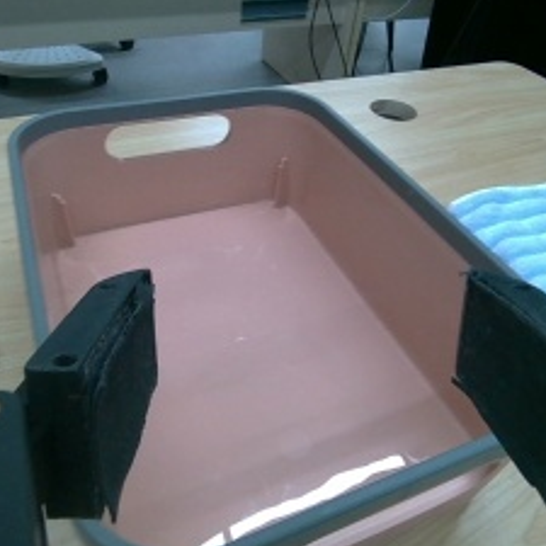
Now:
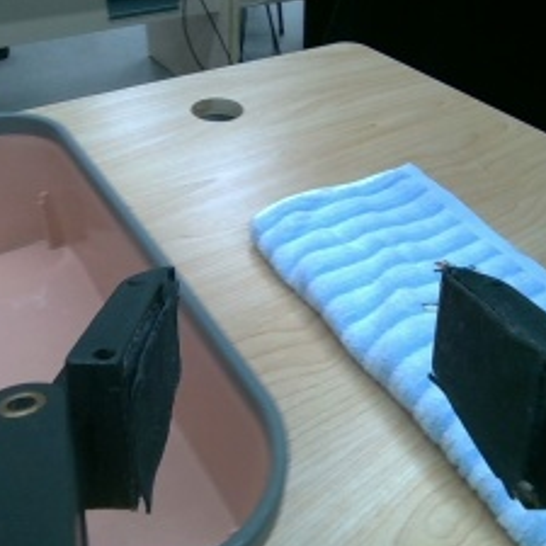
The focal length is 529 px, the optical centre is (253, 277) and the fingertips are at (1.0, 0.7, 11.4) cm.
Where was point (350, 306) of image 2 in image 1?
out of view
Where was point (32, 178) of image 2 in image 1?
[279, 144]
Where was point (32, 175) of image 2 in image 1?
[280, 142]
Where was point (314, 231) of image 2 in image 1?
[506, 221]
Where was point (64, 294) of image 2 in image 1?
[291, 247]
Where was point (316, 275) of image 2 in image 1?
[515, 256]
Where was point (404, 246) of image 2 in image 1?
out of view
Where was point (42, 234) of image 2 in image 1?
[269, 194]
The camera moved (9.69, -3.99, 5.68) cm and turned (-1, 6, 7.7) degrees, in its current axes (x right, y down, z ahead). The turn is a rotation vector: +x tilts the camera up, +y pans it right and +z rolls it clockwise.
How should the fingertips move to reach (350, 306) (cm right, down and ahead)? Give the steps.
Match in image 1: out of view, so can't triangulate
Depth by eye ≈ 29.2 cm
Right of the camera = (x - centre x) * depth / focal length = (350 - 253) * 29.2 / 529 = 5.4 cm
Down from the camera = (y - centre y) * depth / focal length = (306 - 277) * 29.2 / 529 = 1.6 cm
From the fingertips = (right, down, depth) - fingertips = (5.4, 1.6, 29.2) - (1.0, 0.7, 11.4) = (4.4, 0.9, 17.8) cm
Would the fingertips close on that exact spot? no
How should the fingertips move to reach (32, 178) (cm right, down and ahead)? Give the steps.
Match in image 1: (279, 144)
Lens distortion: small
Without the rotation = (279, 144) rotated by (1, -6, -7.7) degrees = (205, 135)
Disparity in x = 205 - 32 = 173 px
Pixels from centre = 205 - 253 = -48 px
Depth = (focal length * move right - pixels from centre * move ahead) / disparity = (529 * 9.69 - (-48) * 5.68) / 173 = (5126.01 - (-272.64)) / 173 = 5398.65 / 173 = 31.2 cm
Right of the camera = (x - centre x) * depth / focal length = (32 - 253) * 31.2 / 529 = -13.0 cm
Down from the camera = (y - centre y) * depth / focal length = (178 - 277) * 31.2 / 529 = -5.8 cm
From the fingertips = (right, down, depth) - fingertips = (-13.0, -5.8, 31.2) - (1.0, 0.7, 11.4) = (-14.0, -6.5, 19.8) cm
Would the fingertips close on that exact spot? no
